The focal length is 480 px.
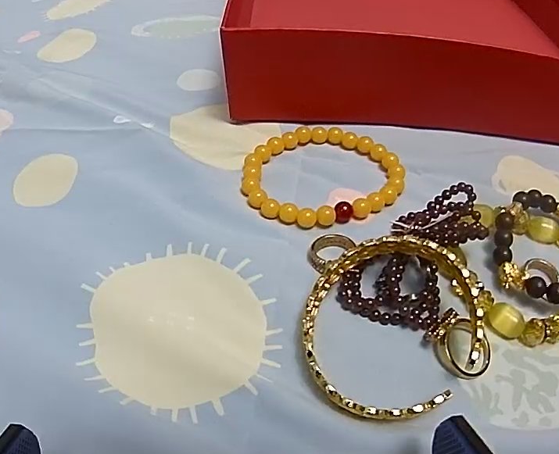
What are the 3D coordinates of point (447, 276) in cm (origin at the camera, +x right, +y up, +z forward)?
(6.1, -1.7, 16.7)

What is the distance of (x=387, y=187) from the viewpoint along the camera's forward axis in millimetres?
190

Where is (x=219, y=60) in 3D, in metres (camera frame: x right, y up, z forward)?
(-0.034, 0.099, 0.272)

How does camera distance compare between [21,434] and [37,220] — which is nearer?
[21,434]

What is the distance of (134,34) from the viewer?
30.4cm

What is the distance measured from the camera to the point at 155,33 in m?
0.303

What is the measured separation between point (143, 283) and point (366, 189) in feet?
0.318

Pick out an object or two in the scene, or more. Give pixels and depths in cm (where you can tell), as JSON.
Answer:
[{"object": "gold open bangle", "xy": [379, 338]}, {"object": "purple bead strand", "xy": [419, 266]}, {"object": "empty red box", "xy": [434, 87], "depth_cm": 20.6}, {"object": "yellow bead bracelet", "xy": [324, 176]}]

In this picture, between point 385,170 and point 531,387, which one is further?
point 385,170

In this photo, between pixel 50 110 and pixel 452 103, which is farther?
pixel 50 110

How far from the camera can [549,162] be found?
0.215 metres

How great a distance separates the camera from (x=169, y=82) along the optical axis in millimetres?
256

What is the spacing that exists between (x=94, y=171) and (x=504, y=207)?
177 mm

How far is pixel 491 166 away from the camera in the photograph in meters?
0.209

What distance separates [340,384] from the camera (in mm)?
140

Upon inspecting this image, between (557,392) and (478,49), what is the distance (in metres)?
0.142

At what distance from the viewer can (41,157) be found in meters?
0.215

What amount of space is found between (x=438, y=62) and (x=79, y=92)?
19.2 cm
